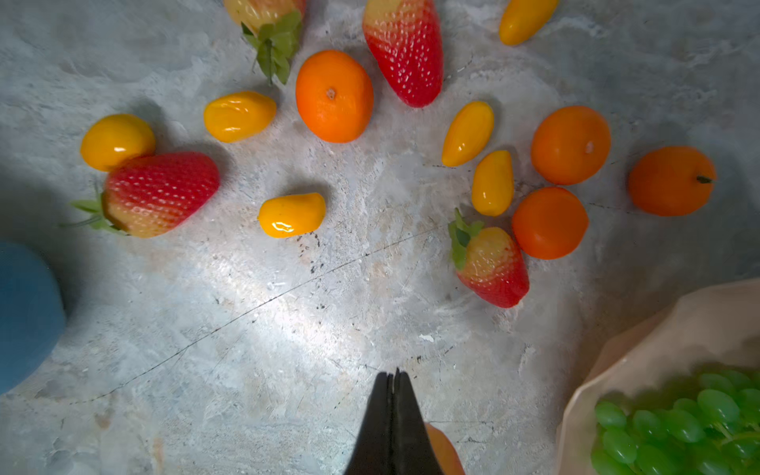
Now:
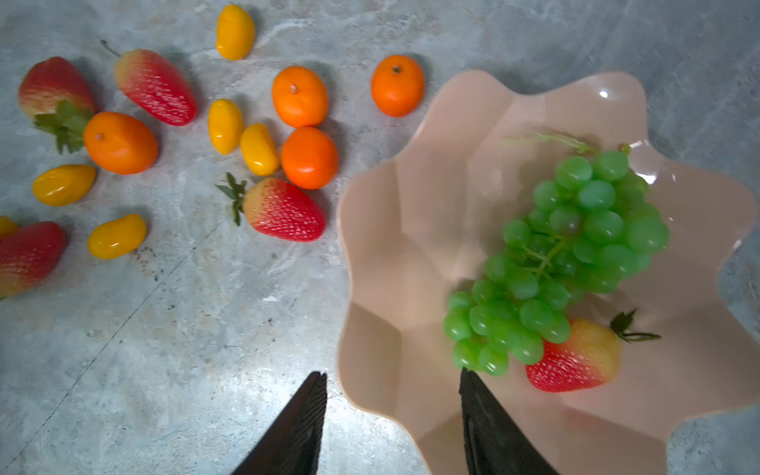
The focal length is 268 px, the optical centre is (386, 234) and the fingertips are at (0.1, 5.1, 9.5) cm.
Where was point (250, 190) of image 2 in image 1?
[477, 236]
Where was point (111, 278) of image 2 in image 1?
[260, 249]
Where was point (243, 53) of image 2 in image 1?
[521, 40]
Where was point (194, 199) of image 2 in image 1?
[385, 198]
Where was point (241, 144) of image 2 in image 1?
[478, 167]
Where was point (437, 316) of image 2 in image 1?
[583, 420]
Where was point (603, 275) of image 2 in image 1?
out of view
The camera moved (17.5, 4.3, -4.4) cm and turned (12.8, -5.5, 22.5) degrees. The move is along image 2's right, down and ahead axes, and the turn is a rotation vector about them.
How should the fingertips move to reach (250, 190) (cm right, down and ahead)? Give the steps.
In image 1: (477, 236)
Lens distortion: small
With the camera's turn undone = (477, 236) rotated by (-12.8, 5.5, -22.5) degrees = (513, 254)
Shift in x = 513 - 250 = 263 px
Pixels from centre = 513 - 386 = 127 px
Depth = (focal length × move right - pixels from centre × move ahead) / shift = (268 × 17.5 - 127 × (-4.4)) / 263 = (4690 - (-558.8)) / 263 = 5248.8 / 263 = 20.0 cm
Right of the camera ≈ -10.2 cm
Down from the camera ≈ -3.1 cm
Offset = (right, down, depth) - fingertips = (-10.2, -3.1, 20.0) - (0.1, 5.1, 9.5) = (-10.3, -8.2, 10.5) cm
Is that point where the fingertips would close? no
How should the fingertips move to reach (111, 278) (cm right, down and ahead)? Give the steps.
In image 1: (260, 249)
Lens distortion: small
With the camera's turn undone = (260, 249) rotated by (-12.8, 5.5, -22.5) degrees = (311, 352)
Shift in x = 311 - 111 = 200 px
Pixels from centre = 311 - 386 = -75 px
Depth = (focal length × move right - pixels from centre × move ahead) / shift = (268 × 17.5 - (-75) × (-4.4)) / 200 = (4690 - 330) / 200 = 4360 / 200 = 21.8 cm
Right of the camera ≈ -22.5 cm
Down from the camera ≈ 3.3 cm
Offset = (right, down, depth) - fingertips = (-22.5, 3.3, 21.8) - (0.1, 5.1, 9.5) = (-22.6, -1.8, 12.3) cm
Is that point where the fingertips would close? no
